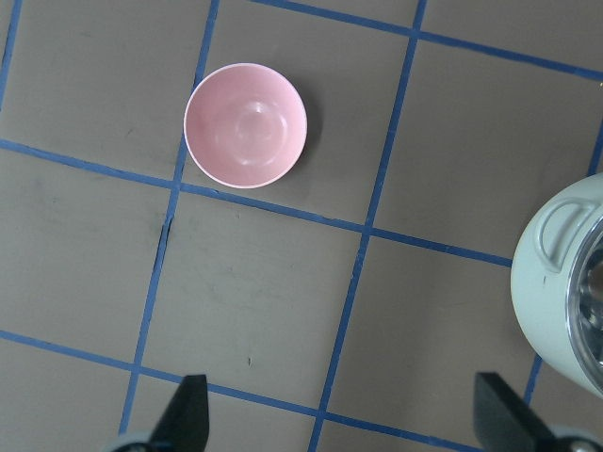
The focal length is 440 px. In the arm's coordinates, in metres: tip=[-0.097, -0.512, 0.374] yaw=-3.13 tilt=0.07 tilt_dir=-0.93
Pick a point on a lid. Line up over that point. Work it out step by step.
Lid: pixel (587, 357)
Going straight down, the gripper lands at: (327, 259)
Error right in the picture ≈ 0.239 m
Error up in the picture ≈ -0.078 m
Picture right, in the arm's axes = (cos(yaw), sin(yaw)) = (cos(-3.13), sin(-3.13)) = (-1.000, -0.012)
Picture up, in the arm's axes = (-sin(yaw), cos(yaw)) = (0.012, -1.000)
Move = error right × picture right + error up × picture up = 0.239 × (-1.000, -0.012) + (-0.078) × (0.012, -1.000) = (-0.240, 0.075) m
New position = tip + move = (-0.097, -0.512) + (-0.240, 0.075) = (-0.337, -0.437) m
Length of the move = √((-0.240)² + 0.075²) = 0.251 m
Lined up to begin with (within 0.02 m)? 0.251 ≥ 0.02, so no
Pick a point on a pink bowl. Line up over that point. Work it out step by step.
Pink bowl: pixel (246, 124)
Going straight down, the gripper lands at: (327, 259)
Error right in the picture ≈ -0.096 m
Error up in the picture ≈ 0.164 m
Picture right, in the arm's axes = (cos(yaw), sin(yaw)) = (cos(-3.13), sin(-3.13)) = (-1.000, -0.012)
Picture up, in the arm's axes = (-sin(yaw), cos(yaw)) = (0.012, -1.000)
Move = error right × picture right + error up × picture up = -0.096 × (-1.000, -0.012) + 0.164 × (0.012, -1.000) = (0.098, -0.163) m
New position = tip + move = (-0.097, -0.512) + (0.098, -0.163) = (0.001, -0.675) m
Length of the move = √(0.098² + (-0.163)²) = 0.190 m
Lined up to begin with (within 0.02 m)? 0.190 ≥ 0.02, so no
